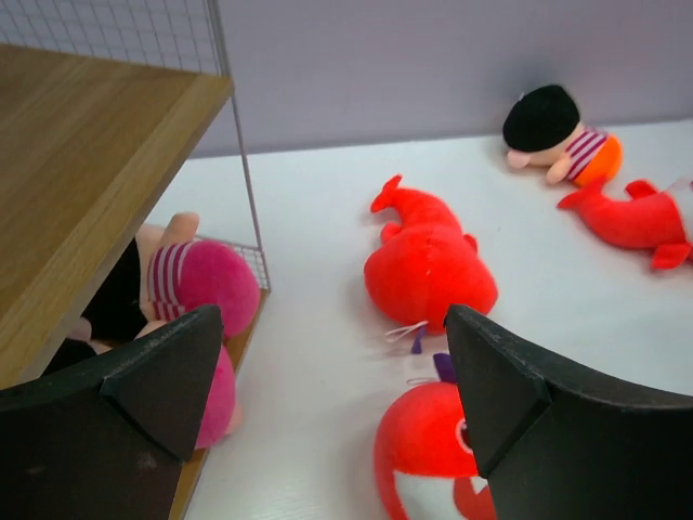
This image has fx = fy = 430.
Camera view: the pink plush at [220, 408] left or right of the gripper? left
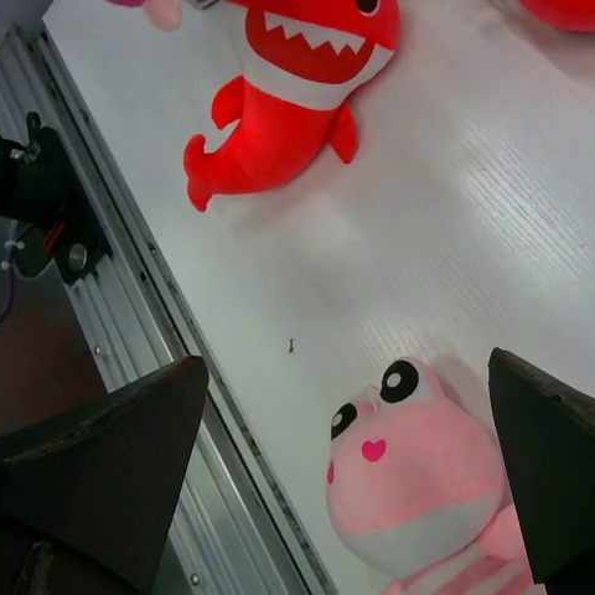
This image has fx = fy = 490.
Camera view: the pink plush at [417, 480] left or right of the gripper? right
